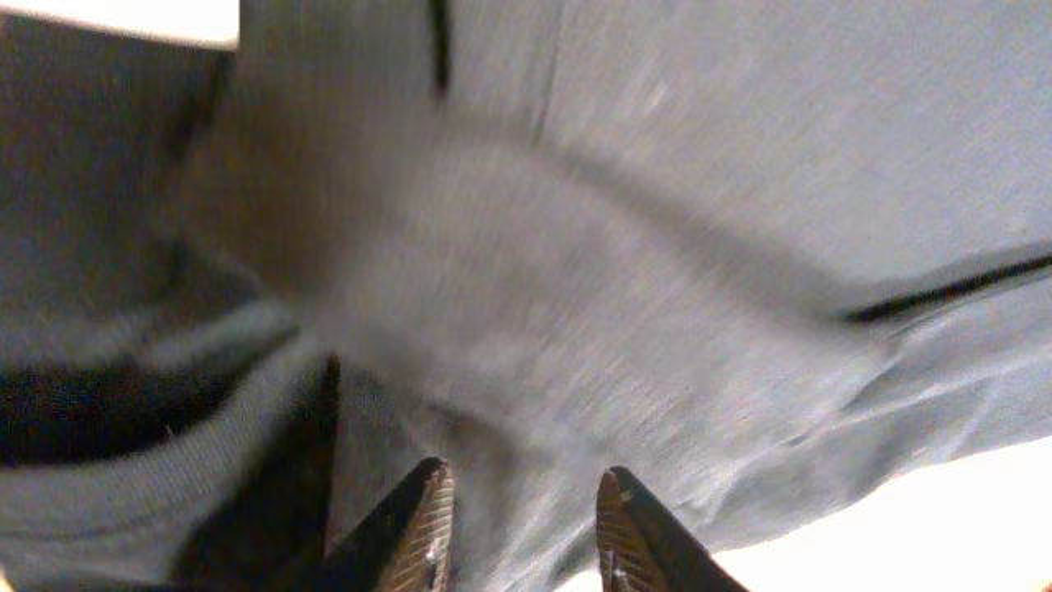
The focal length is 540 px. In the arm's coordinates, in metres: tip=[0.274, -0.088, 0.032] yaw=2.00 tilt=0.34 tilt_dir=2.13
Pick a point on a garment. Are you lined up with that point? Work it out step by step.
Garment: at (725, 166)
Going straight down, the gripper lands at: (468, 372)
Error right in the picture ≈ 0.069 m
Error up in the picture ≈ 0.045 m
Picture right, in the arm's axes = (cos(yaw), sin(yaw)) = (cos(2.00), sin(2.00)) = (-0.416, 0.909)
Picture up, in the arm's axes = (-sin(yaw), cos(yaw)) = (-0.909, -0.416)
Move = error right · picture right + error up · picture up = 0.069 · (-0.416, 0.909) + 0.045 · (-0.909, -0.416) = (-0.070, 0.044) m
Target = tip + move = (0.274, -0.088) + (-0.070, 0.044) = (0.204, -0.044) m
Length of the move = √((-0.070)² + 0.044²) = 0.083 m
Lined up (within 0.02 m)? 0.083 ≥ 0.02, so no
